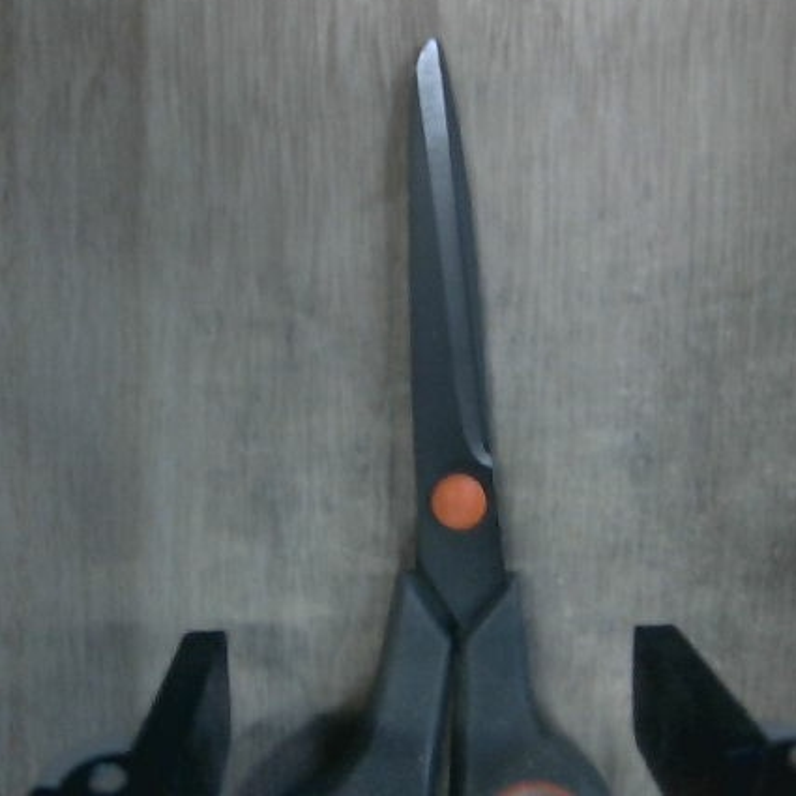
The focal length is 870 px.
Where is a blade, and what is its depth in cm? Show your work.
Pixel: (459, 557)
Opposite edges: (416, 62), (466, 627)
Apparent size = sqrt((466 - 416)^2 + (627 - 62)^2) = 567 px
Physical size ≈ 10.3 cm
Depth = focal length * physical size / apparent size = 870 * 10.3 / 567 = 15.8 cm
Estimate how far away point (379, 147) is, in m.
0.154
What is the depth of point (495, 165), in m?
0.154
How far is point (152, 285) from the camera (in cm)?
15.8
